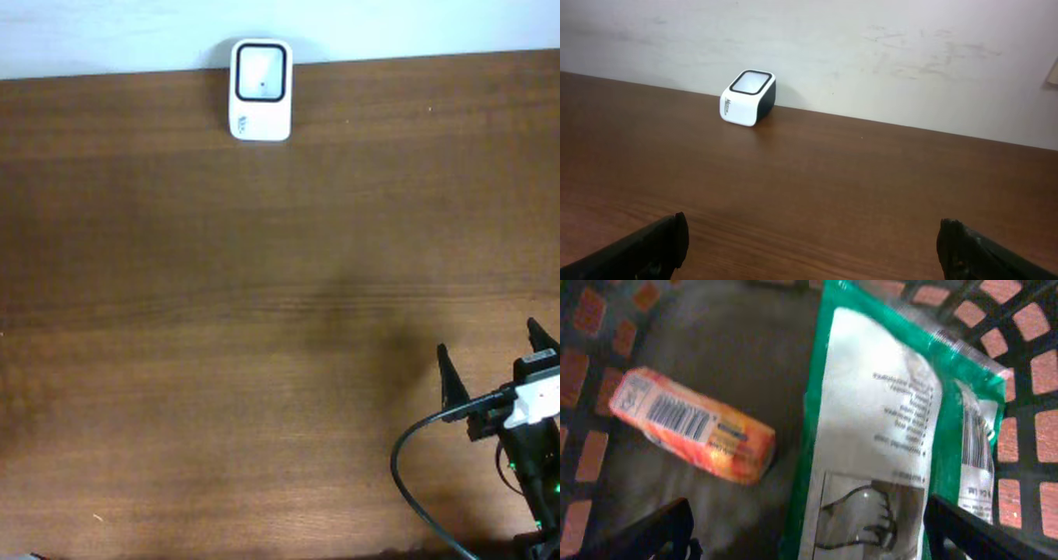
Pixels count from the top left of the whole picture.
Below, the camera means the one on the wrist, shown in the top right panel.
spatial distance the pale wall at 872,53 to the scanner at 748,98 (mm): 282
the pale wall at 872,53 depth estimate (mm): 546
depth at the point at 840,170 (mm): 426
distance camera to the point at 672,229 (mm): 89
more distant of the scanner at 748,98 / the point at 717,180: scanner at 748,98
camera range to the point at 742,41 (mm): 602
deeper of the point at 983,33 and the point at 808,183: point at 983,33
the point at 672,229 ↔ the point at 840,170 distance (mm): 354
